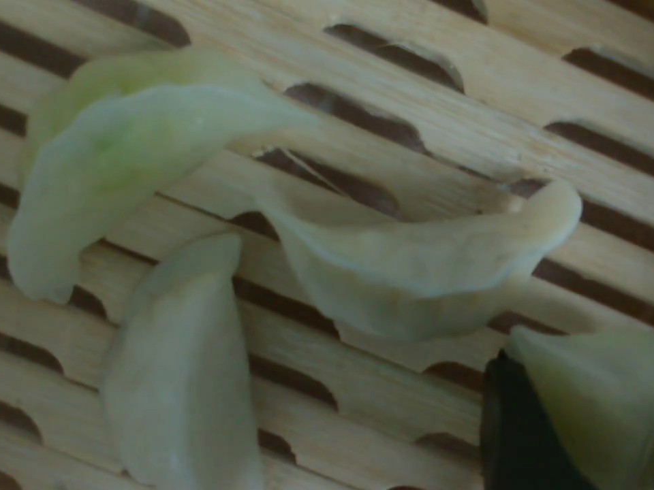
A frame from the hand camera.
distance camera the spot at pixel 101,54 -> ~123 millimetres
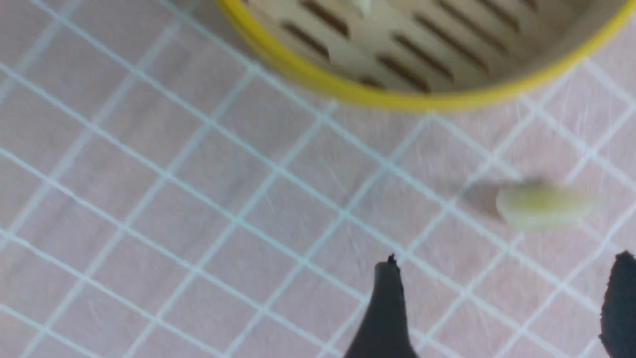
distance camera the spot at pixel 528,35 -> ~247 millimetres
